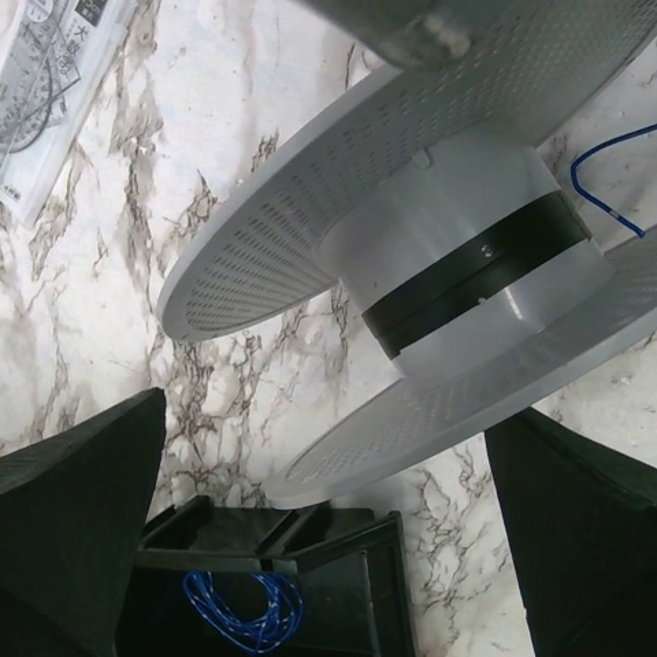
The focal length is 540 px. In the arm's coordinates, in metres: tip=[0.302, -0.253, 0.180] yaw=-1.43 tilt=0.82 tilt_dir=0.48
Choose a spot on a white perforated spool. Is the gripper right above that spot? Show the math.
White perforated spool: pixel (545, 54)
Spot straight below the gripper: (435, 337)
Gap right in the picture ~ 0.055 m
Gap up in the picture ~ 0.090 m
Picture right, in the arm's axes = (cos(yaw), sin(yaw)) = (cos(-1.43), sin(-1.43)) = (0.140, -0.990)
Picture up, in the arm's axes = (-sin(yaw), cos(yaw)) = (0.990, 0.140)
Move = gap right * picture right + gap up * picture up = 0.055 * (0.140, -0.990) + 0.090 * (0.990, 0.140) = (0.097, -0.042) m
New position = tip + move = (0.302, -0.253) + (0.097, -0.042) = (0.399, -0.295) m
Distance to move = sqrt(0.097**2 + (-0.042)**2) = 0.106 m
Lined up (within 0.02 m)? 0.106 >= 0.02, so no
